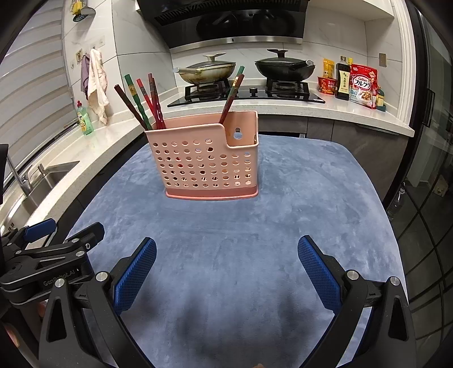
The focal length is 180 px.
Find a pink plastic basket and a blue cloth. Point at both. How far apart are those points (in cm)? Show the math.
Pink plastic basket: pixel (208, 158), depth ≈ 27.7 cm
Blue cloth: pixel (255, 235), depth ≈ 26.3 cm
Gap in the image plane ≈ 14.0 cm
Depth gap = 27.7 - 26.3 = 1.4 cm
Total distance = √(gap in the image plane² + depth gap²) = √(14.0² + 1.4²) = 14.1 cm
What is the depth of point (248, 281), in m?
0.209
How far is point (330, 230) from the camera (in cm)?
24.9
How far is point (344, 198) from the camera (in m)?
0.295
